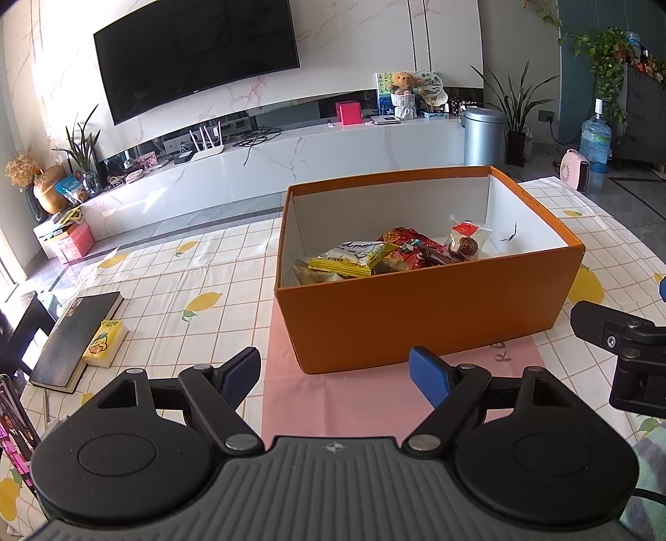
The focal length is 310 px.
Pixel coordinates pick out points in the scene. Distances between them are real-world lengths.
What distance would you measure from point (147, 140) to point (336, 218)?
1877 millimetres

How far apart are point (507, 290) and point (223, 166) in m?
1.65

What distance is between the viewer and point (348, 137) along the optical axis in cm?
156.2

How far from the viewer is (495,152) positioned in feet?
4.69

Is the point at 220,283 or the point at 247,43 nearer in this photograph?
the point at 220,283

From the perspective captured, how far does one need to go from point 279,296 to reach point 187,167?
5.402 ft

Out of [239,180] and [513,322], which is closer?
[513,322]

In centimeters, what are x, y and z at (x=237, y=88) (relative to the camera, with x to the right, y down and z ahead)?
(-57.6, -111.3, 151.1)

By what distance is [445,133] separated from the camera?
1.58 metres

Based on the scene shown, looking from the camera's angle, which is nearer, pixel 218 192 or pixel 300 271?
pixel 300 271

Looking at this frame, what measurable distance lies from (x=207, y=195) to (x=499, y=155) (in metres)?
1.67

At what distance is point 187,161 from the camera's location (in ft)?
5.10

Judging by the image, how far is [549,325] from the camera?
0.29 metres

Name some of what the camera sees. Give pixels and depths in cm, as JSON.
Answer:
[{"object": "small yellow packet", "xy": [104, 343], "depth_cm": 33.7}, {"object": "black book", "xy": [75, 333], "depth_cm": 36.9}, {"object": "dark sweet", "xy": [464, 241], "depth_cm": 33.9}, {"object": "orange box", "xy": [429, 316], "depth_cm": 26.0}, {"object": "pink sheet", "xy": [341, 400], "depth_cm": 27.8}, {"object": "yellow-and-white packet", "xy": [354, 258], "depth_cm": 29.8}]

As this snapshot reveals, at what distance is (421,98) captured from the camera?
1598 mm

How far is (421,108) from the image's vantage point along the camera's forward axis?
1.63 meters

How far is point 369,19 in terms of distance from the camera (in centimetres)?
132.1

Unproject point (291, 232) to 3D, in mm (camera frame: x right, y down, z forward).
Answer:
(-52, -55, 364)
